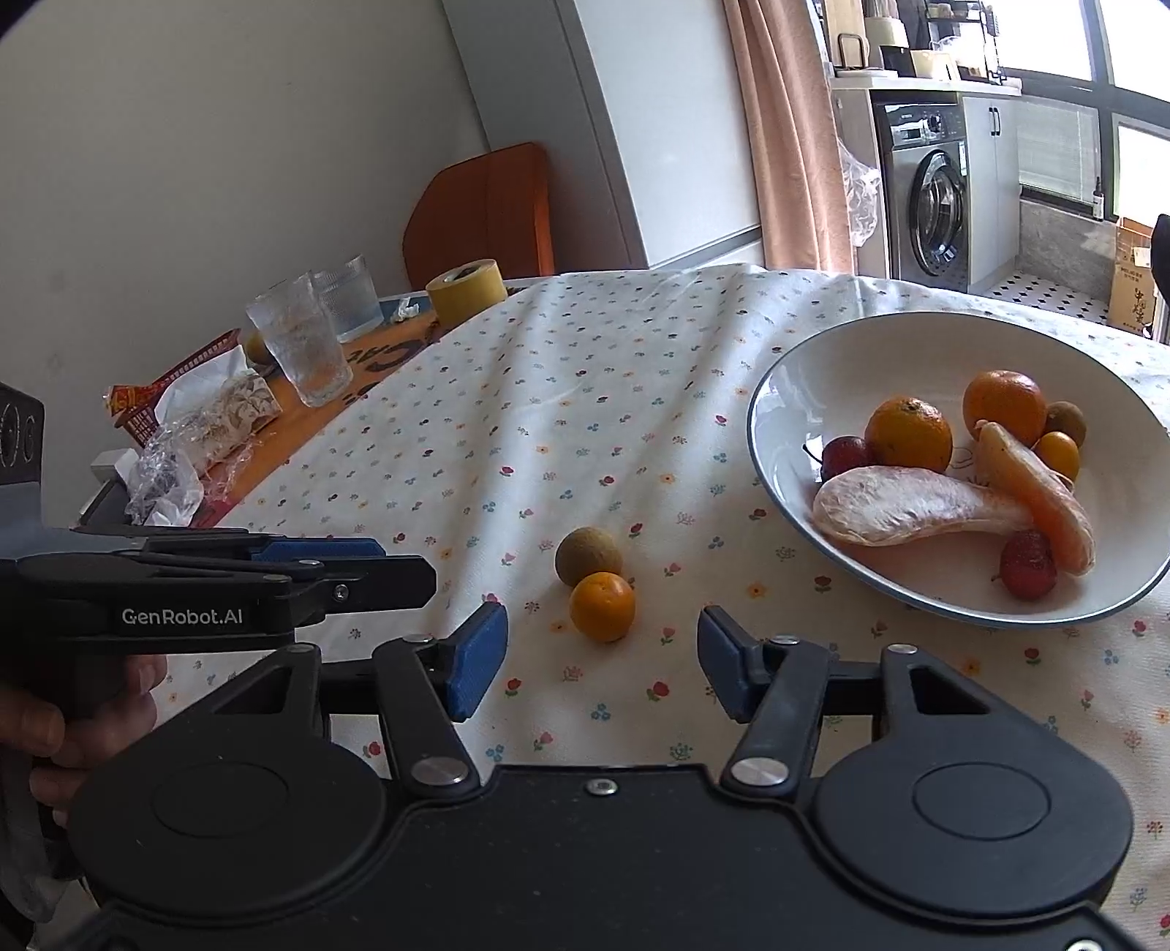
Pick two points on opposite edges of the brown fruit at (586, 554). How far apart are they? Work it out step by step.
Real size ≈ 2.7 cm
Edges: (554, 564), (617, 546)
Size in the image = √((617 - 554)² + (564 - 546)²) = 66 px
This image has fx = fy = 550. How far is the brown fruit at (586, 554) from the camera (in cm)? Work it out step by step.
Depth = focal length · real size / size in the image = 550 · 2.7 / 66 = 22.5 cm
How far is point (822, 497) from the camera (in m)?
0.183
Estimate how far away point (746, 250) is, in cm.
109.5
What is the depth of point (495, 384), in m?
0.395
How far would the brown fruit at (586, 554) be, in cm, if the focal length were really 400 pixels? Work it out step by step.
Depth = focal length · real size / size in the image = 400 · 2.7 / 66 = 16.4 cm
